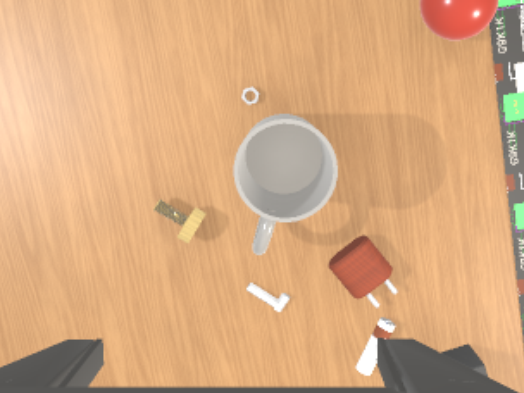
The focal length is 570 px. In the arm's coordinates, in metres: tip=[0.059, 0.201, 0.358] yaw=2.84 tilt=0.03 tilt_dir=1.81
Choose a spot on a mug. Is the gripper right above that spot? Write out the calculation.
Mug: pixel (283, 173)
Spot straight below the gripper: (266, 163)
Offset right in the image: about 0.015 m
Offset up in the image: about -0.008 m
Image right, in the arm's axes = (cos(yaw), sin(yaw)) = (cos(2.84), sin(2.84)) = (-0.955, 0.297)
Image up, in the arm's axes = (-sin(yaw), cos(yaw)) = (-0.297, -0.955)
Move = offset right * image right + offset up * image up = 0.015 * (-0.955, 0.297) + (-0.008) * (-0.297, -0.955) = (-0.012, 0.012) m
Target = tip + move = (0.059, 0.201) + (-0.012, 0.012) = (0.047, 0.213) m
Length of the move = sqrt((-0.012)^2 + 0.012^2) = 0.017 m
Lined up (within 0.02 m)? 0.017 < 0.02, so yes
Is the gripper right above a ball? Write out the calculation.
Ball: pixel (459, 0)
Spot straight below the gripper: (266, 163)
Offset right in the image: about 0.138 m
Offset up in the image: about 0.122 m
Image right, in the arm's axes = (cos(yaw), sin(yaw)) = (cos(2.84), sin(2.84)) = (-0.955, 0.297)
Image up, in the arm's axes = (-sin(yaw), cos(yaw)) = (-0.297, -0.955)
Move = offset right * image right + offset up * image up = 0.138 * (-0.955, 0.297) + 0.122 * (-0.297, -0.955) = (-0.168, -0.076) m
Target = tip + move = (0.059, 0.201) + (-0.168, -0.076) = (-0.109, 0.125) m
Length of the move = sqrt((-0.168)^2 + (-0.076)^2) = 0.184 m
Lined up (within 0.02 m)? 0.184 >= 0.02, so no
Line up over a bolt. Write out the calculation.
Bolt: pixel (181, 219)
Spot straight below the gripper: (266, 163)
Offset right in the image: about -0.068 m
Offset up in the image: about -0.044 m
Image right, in the arm's axes = (cos(yaw), sin(yaw)) = (cos(2.84), sin(2.84)) = (-0.955, 0.297)
Image up, in the arm's axes = (-sin(yaw), cos(yaw)) = (-0.297, -0.955)
Move = offset right * image right + offset up * image up = -0.068 * (-0.955, 0.297) + (-0.044) * (-0.297, -0.955) = (0.078, 0.022) m
Target = tip + move = (0.059, 0.201) + (0.078, 0.022) = (0.137, 0.223) m
Length of the move = sqrt(0.078^2 + 0.022^2) = 0.081 m
Lined up before moving (within 0.02 m)? 0.081 >= 0.02, so no
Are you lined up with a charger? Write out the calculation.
Charger: pixel (362, 269)
Spot straight below the gripper: (266, 163)
Offset right in the image: about 0.079 m
Offset up in the image: about -0.085 m
Image right, in the arm's axes = (cos(yaw), sin(yaw)) = (cos(2.84), sin(2.84)) = (-0.955, 0.297)
Image up, in the arm's axes = (-sin(yaw), cos(yaw)) = (-0.297, -0.955)
Move = offset right * image right + offset up * image up = 0.079 * (-0.955, 0.297) + (-0.085) * (-0.297, -0.955) = (-0.050, 0.105) m
Target = tip + move = (0.059, 0.201) + (-0.050, 0.105) = (0.009, 0.306) m
Length of the move = sqrt((-0.050)^2 + 0.105^2) = 0.116 m
Lined up (within 0.02 m)? 0.116 >= 0.02, so no
